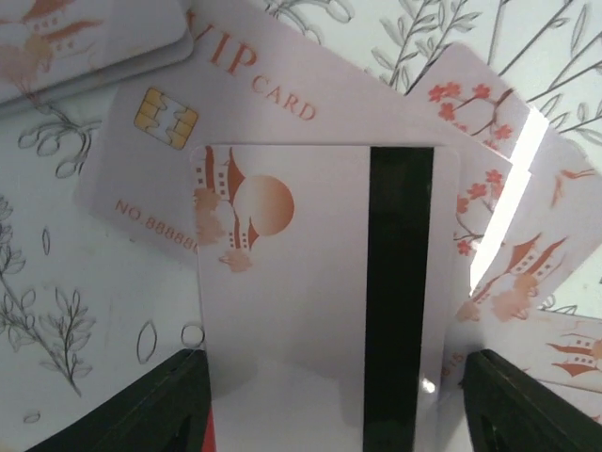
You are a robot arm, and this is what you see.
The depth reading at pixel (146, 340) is 0.098 m.
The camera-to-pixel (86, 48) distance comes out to 0.082 m.
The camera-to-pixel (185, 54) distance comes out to 0.081 m.
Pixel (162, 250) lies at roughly 0.092 m from the camera.
